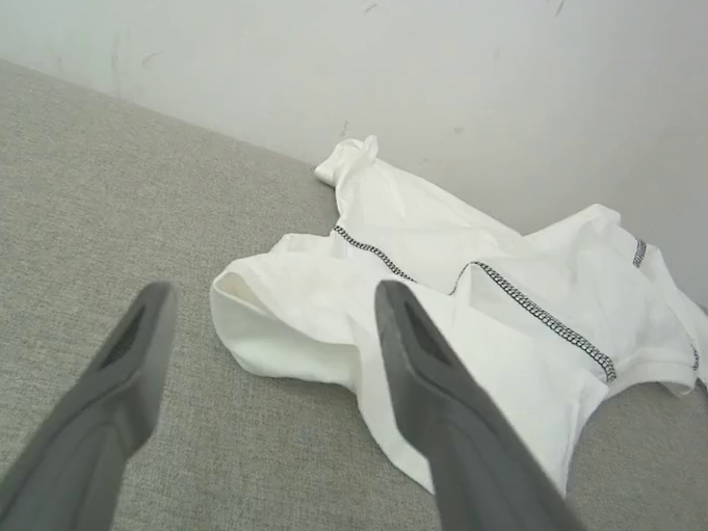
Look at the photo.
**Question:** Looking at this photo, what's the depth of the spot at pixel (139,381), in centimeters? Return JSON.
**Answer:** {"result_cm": 7.8}

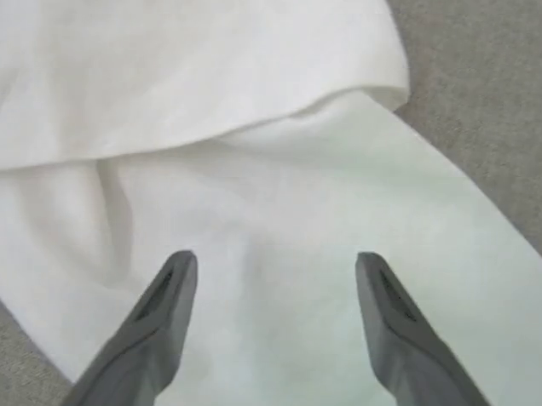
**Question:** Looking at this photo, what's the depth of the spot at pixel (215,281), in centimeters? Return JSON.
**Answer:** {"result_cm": 13.3}

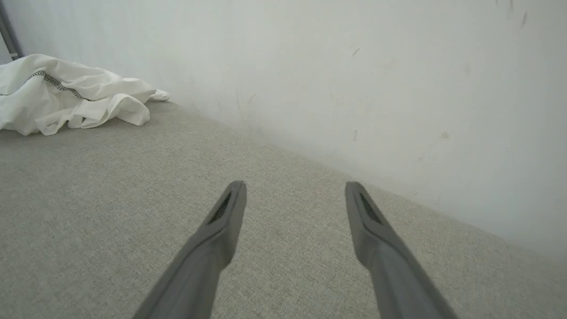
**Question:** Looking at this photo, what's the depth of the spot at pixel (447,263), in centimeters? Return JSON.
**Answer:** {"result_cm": 21.2}

